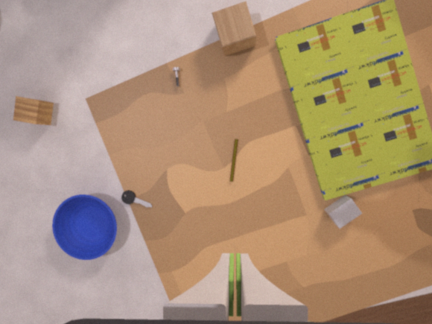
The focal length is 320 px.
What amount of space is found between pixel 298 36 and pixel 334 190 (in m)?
0.195

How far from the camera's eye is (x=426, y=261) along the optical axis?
0.408 metres

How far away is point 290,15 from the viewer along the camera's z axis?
0.404m

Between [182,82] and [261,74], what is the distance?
103mm

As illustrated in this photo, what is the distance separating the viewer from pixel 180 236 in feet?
1.439

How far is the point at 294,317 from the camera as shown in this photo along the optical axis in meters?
0.080

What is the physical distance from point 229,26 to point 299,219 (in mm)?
254

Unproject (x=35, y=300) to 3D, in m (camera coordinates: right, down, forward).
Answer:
(-0.256, 0.196, 0.467)

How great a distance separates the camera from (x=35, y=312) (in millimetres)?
468

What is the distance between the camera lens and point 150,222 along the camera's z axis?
0.442 m

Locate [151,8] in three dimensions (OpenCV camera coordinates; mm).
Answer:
(-83, -199, 421)

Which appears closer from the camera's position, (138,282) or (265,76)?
(265,76)

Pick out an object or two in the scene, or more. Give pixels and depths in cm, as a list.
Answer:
- key (133, 199): 43.8 cm
- book (358, 100): 39.2 cm
- block (343, 210): 38.8 cm
- bolt (176, 74): 41.7 cm
- bowl (84, 226): 44.7 cm

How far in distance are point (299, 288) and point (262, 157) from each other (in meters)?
0.181

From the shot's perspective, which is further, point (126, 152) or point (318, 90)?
point (126, 152)

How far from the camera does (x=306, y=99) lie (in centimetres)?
39.8

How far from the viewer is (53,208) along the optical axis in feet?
1.491
